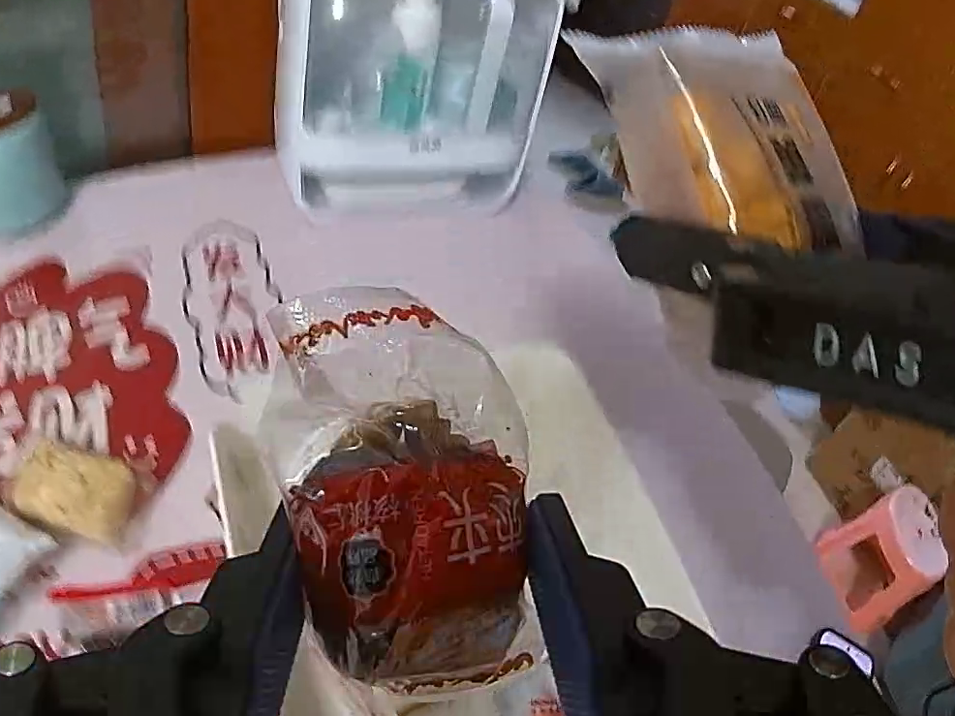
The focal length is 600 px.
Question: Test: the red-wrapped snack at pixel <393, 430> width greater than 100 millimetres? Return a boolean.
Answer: False

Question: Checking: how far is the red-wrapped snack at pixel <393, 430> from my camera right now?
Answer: 106 millimetres.

